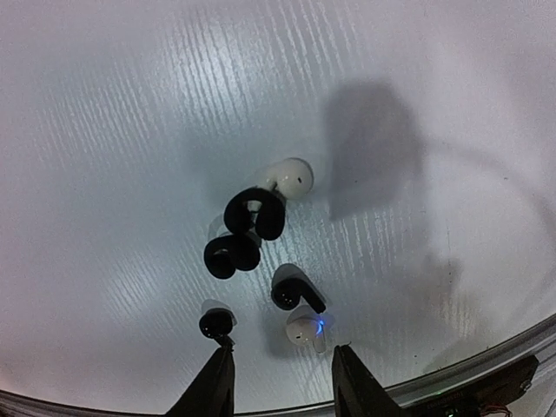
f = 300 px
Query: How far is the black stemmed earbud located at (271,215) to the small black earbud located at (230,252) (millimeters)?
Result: 26
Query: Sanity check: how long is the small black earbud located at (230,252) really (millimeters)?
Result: 26
